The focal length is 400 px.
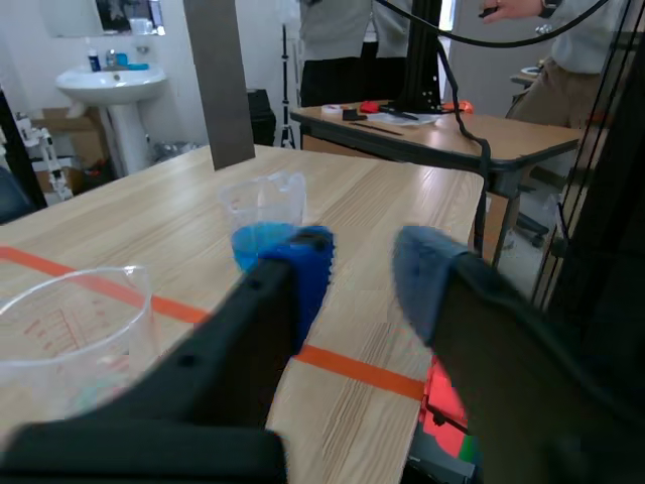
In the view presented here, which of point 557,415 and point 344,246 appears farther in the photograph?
point 344,246

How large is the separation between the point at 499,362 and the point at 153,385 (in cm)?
8.1

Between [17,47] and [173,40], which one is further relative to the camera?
[173,40]

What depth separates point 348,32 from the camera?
1.303 m

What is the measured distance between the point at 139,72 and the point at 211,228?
2.258m

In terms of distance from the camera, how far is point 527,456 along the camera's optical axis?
3.67 inches

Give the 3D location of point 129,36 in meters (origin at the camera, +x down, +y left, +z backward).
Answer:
(-1.236, 1.142, -2.281)

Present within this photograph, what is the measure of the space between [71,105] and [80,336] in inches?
95.26

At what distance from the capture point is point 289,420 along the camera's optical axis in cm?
27.5

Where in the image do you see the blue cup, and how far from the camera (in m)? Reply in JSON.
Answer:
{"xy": [265, 227], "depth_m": 0.404}

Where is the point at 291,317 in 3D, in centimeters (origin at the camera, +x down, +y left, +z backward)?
(2.1, 1.1, -12.3)

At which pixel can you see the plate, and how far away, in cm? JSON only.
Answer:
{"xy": [219, 81], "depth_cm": 29.8}

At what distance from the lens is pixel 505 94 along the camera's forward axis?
240.5 cm

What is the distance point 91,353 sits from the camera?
0.221 meters

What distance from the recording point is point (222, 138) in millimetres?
319

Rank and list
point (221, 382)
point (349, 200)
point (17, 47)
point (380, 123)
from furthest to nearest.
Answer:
point (17, 47)
point (380, 123)
point (349, 200)
point (221, 382)

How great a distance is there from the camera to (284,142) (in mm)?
2771

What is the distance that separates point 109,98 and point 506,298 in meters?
2.524

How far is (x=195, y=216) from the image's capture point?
1.868 ft
